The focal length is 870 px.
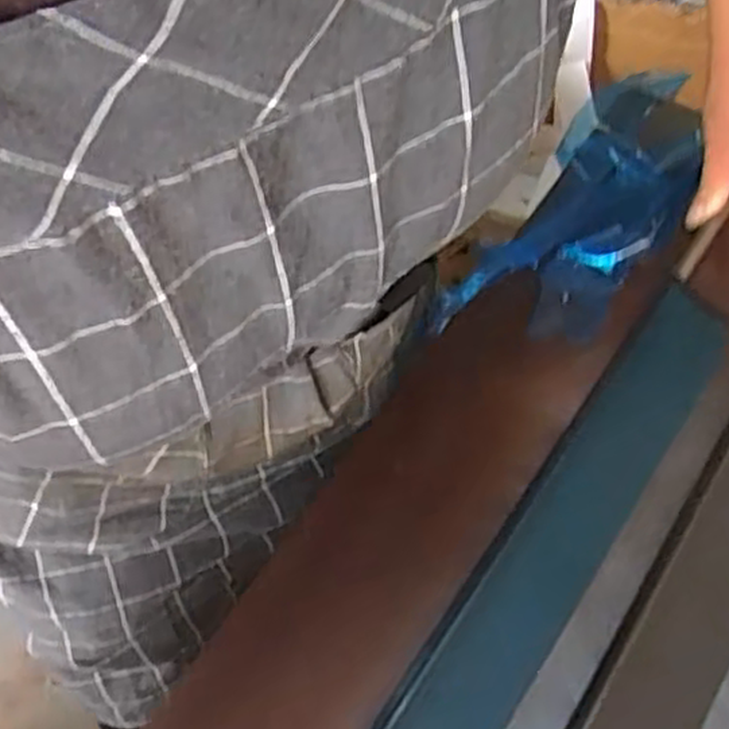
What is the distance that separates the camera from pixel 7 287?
22.7cm

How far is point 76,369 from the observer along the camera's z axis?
0.833ft

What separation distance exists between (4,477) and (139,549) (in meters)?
0.105

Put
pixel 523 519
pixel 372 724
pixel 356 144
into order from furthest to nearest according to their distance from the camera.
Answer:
1. pixel 523 519
2. pixel 372 724
3. pixel 356 144

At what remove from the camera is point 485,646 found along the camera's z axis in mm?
405

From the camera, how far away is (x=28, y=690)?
1.172 m

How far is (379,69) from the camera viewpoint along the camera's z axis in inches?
9.89

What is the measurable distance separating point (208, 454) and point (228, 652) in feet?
0.343

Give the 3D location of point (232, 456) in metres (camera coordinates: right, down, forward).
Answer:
(-0.071, 0.050, 0.474)

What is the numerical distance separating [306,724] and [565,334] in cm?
27.3

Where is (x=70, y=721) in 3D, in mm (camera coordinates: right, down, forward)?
(-383, 466, 1134)

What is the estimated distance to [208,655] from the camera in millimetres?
416

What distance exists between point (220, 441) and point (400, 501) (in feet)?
0.330

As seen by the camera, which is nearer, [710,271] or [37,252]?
[37,252]

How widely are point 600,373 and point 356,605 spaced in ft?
0.643

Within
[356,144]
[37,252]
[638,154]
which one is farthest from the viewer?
[638,154]

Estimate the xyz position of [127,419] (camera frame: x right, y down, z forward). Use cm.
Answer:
(-7.6, 1.8, 28.2)

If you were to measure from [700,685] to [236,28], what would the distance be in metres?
0.343

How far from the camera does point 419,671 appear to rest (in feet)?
1.312

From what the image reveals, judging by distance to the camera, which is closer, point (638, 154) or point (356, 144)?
point (356, 144)

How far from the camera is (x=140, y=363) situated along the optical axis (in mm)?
265

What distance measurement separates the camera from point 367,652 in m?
0.408

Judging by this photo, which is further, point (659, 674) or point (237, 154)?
point (659, 674)
